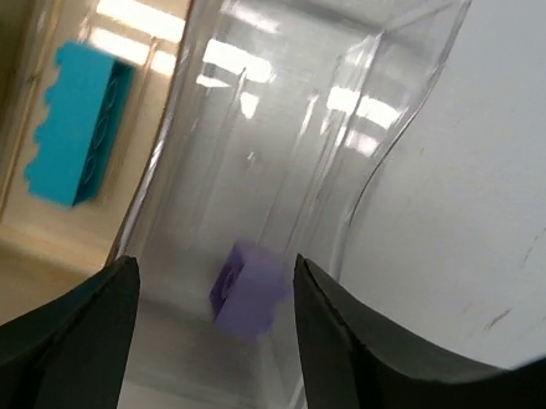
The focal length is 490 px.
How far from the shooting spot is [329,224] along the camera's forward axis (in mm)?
228

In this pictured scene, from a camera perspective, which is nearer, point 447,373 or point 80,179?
point 447,373

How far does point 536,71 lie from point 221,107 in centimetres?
14.0

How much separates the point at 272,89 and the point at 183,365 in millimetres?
123

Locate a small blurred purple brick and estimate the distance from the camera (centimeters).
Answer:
[248,291], 19.6 centimeters

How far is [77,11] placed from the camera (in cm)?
20.7

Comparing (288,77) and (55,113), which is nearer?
(55,113)

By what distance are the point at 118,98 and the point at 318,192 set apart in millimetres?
97

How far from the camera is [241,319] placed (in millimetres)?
198

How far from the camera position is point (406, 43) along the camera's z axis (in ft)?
0.71

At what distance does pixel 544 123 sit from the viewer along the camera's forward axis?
0.741 ft

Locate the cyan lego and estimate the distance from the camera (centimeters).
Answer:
[81,141], 18.3 centimeters

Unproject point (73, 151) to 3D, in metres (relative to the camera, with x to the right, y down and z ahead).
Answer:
(-0.077, -0.020, 0.183)

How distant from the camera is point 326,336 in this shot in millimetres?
98

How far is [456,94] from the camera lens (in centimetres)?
22.2

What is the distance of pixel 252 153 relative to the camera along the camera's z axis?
8.70 inches

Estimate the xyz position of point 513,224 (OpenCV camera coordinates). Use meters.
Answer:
(0.111, 0.010, 0.232)

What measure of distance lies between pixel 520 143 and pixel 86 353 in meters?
0.21
